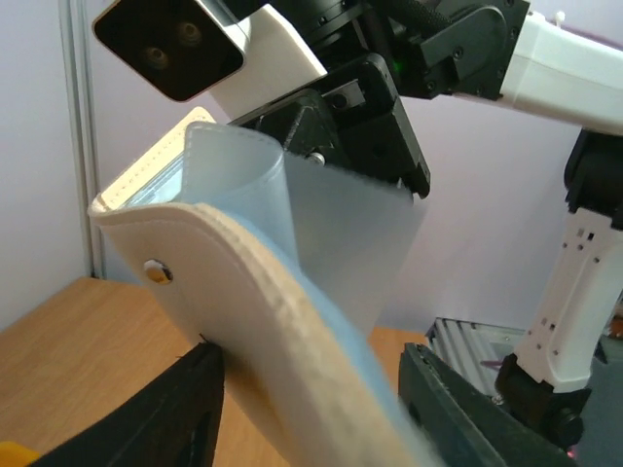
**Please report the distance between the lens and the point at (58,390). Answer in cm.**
51.1 cm

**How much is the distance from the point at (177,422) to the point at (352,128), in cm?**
12.3 cm

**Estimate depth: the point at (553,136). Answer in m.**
0.643 m

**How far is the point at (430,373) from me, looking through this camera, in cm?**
7.8 cm

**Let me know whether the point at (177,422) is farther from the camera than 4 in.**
no

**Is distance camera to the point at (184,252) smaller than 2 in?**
no

